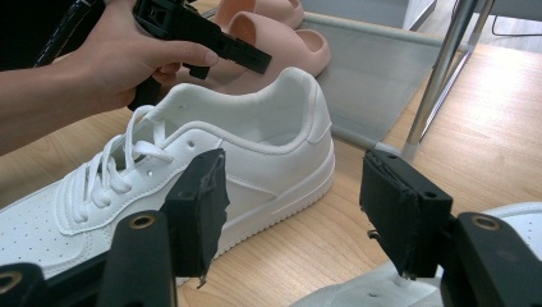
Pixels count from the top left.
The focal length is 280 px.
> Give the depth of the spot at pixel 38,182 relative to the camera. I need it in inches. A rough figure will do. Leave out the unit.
11
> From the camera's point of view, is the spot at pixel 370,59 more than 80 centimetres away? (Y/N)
N
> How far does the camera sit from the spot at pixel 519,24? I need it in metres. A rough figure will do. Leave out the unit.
1.81
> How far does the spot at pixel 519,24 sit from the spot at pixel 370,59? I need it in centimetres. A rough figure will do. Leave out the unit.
216
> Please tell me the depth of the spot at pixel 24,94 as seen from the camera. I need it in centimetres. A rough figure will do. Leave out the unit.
21
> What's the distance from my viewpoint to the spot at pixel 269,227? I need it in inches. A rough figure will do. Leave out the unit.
9
